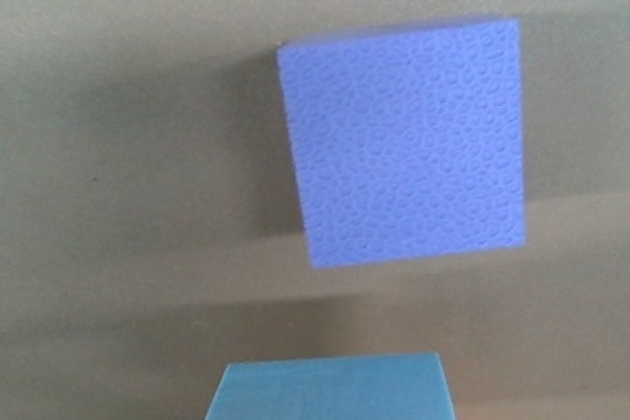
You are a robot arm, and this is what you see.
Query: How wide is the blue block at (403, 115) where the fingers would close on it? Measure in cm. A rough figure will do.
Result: ~6 cm
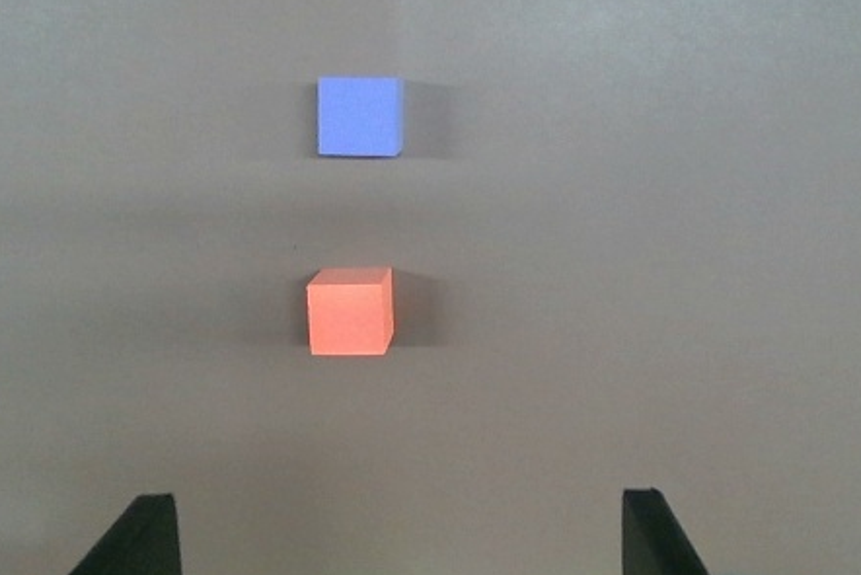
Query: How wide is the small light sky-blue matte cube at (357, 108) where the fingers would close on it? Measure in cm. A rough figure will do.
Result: ~7 cm
